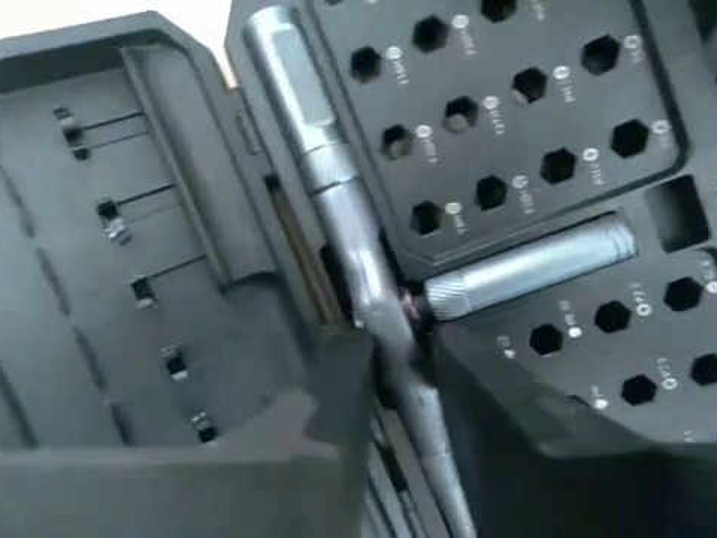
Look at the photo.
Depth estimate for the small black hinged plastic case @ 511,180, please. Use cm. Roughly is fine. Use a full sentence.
The small black hinged plastic case @ 511,180 lies at roughly 11cm from the camera.
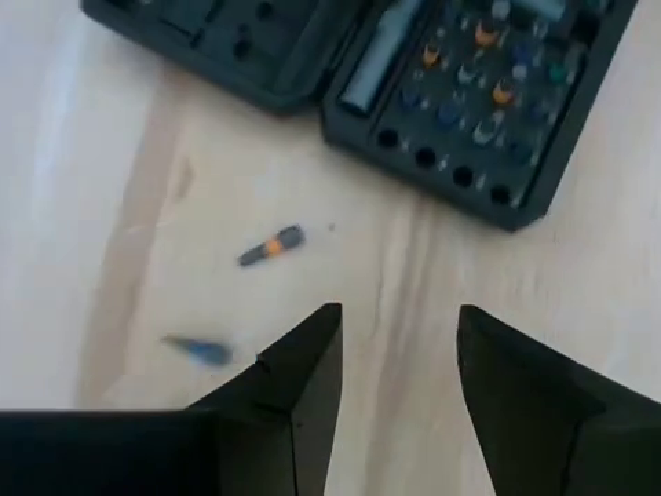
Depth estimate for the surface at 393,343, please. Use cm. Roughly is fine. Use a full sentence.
The surface at 393,343 lies at roughly 16cm from the camera.
